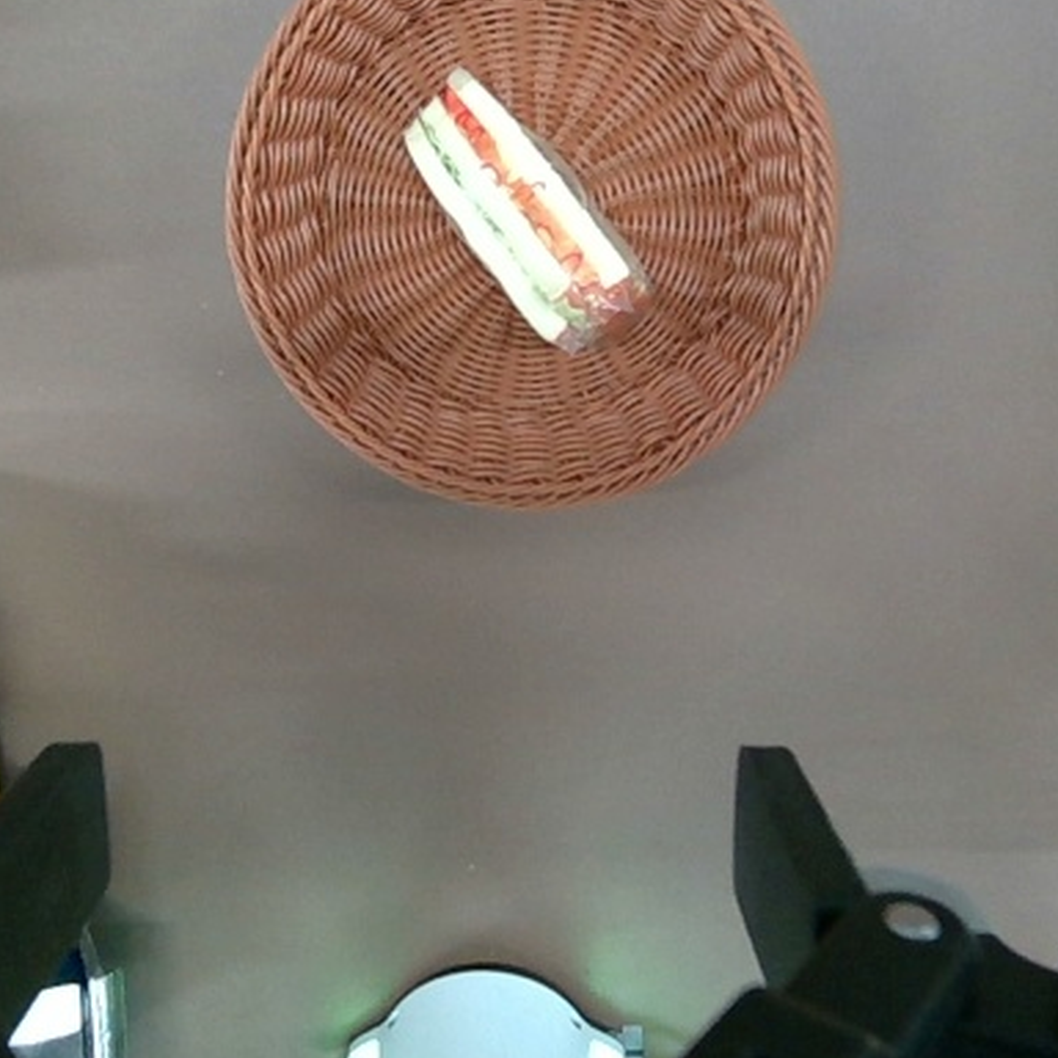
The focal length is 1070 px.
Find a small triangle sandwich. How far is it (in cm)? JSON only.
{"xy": [522, 213], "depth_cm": 47.0}
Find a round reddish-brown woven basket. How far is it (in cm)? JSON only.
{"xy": [343, 334], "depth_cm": 56.9}
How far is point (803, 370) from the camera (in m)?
0.586
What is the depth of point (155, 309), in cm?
58.9
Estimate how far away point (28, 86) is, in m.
0.557
